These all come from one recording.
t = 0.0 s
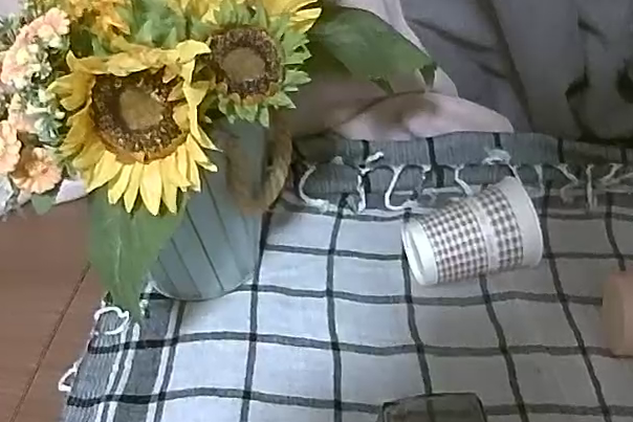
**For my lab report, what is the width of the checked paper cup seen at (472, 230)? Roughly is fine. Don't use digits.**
Six centimetres

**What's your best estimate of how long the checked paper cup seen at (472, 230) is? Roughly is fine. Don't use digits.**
Ten centimetres

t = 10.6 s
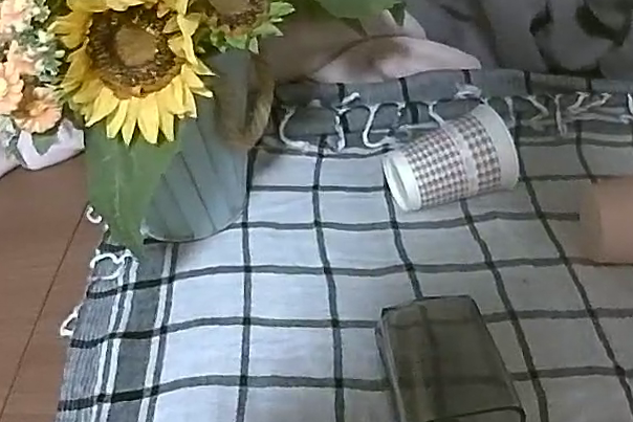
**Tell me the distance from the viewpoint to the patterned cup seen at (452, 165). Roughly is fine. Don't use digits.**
Forty-eight centimetres

